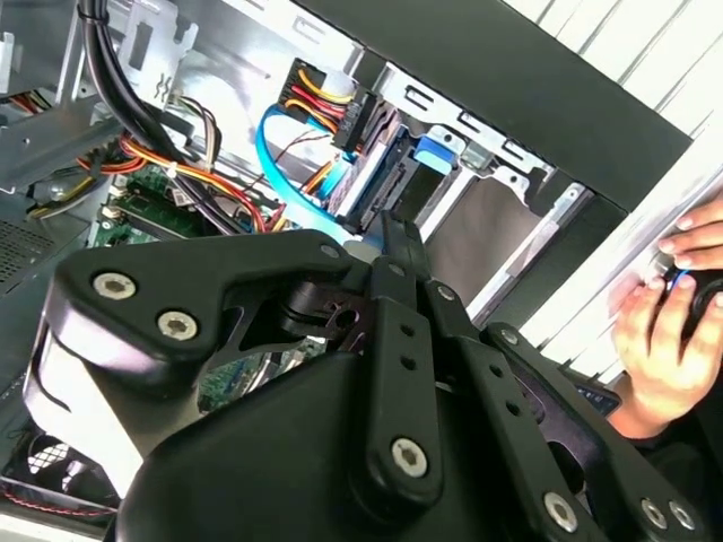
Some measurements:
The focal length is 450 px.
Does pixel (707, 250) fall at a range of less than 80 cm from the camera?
Yes.
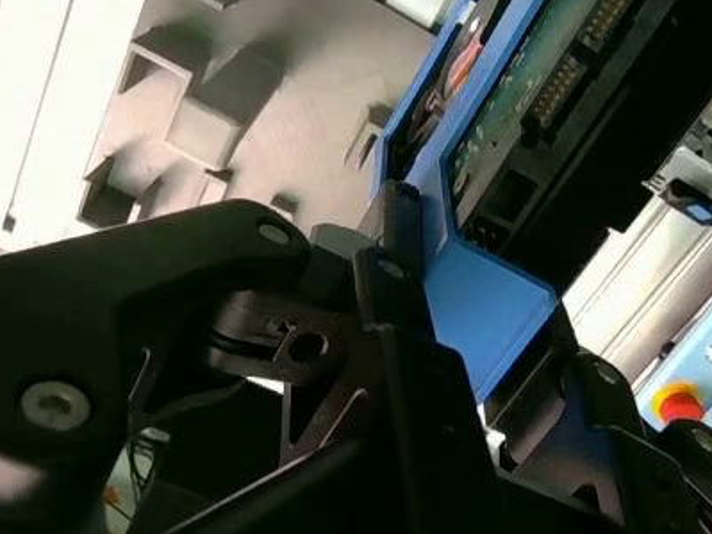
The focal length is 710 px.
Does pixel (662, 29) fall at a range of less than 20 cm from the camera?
Yes.
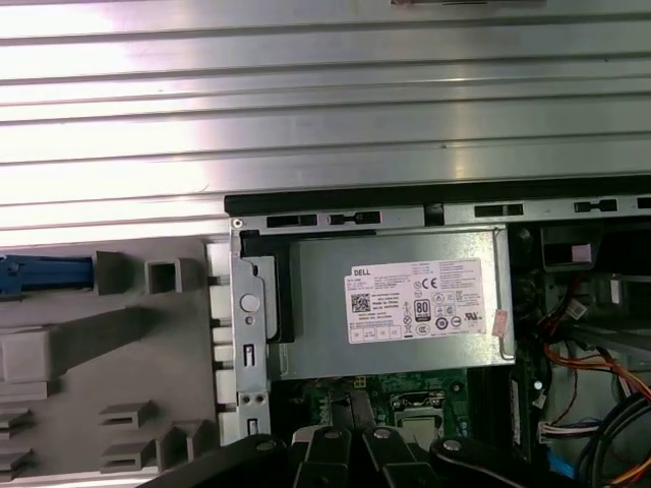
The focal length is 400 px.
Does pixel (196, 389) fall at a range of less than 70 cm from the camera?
Yes.
